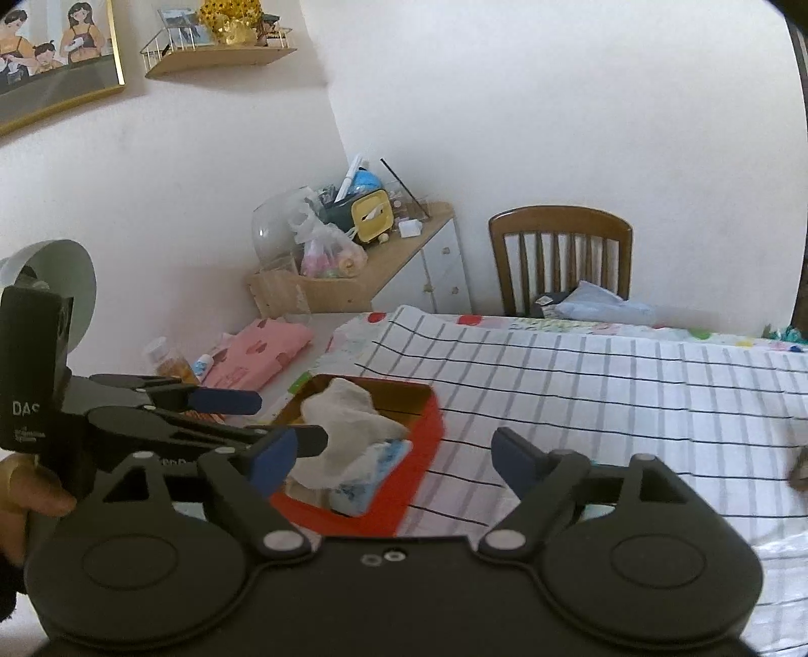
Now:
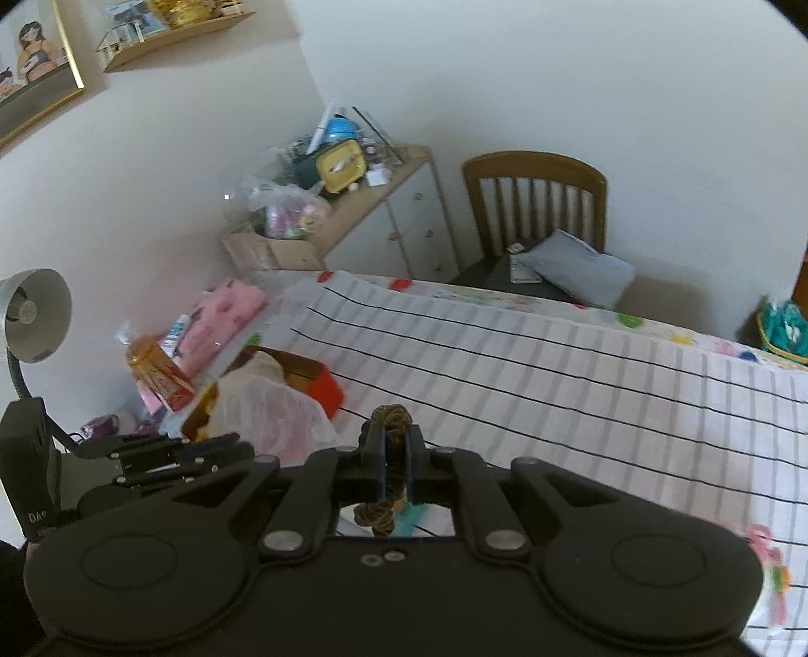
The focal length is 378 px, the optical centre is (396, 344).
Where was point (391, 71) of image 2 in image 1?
[419, 126]
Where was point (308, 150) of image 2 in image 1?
[337, 198]
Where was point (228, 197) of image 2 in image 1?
[261, 233]
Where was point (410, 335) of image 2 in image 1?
[501, 363]
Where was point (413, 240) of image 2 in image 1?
[442, 295]
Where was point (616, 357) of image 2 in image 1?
[701, 363]
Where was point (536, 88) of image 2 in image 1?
[560, 145]
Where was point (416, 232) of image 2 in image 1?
[444, 287]
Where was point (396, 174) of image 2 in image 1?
[425, 227]
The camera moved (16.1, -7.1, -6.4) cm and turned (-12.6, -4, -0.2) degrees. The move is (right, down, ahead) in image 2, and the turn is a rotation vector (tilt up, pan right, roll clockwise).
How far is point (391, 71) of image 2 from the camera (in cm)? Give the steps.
Same point in image 1: (419, 126)
Lens distortion: too large to triangulate
Depth ≈ 95.0 cm
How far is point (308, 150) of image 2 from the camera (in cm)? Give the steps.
Same point in image 1: (337, 198)
Lens distortion: too large to triangulate
Depth ≈ 101.6 cm
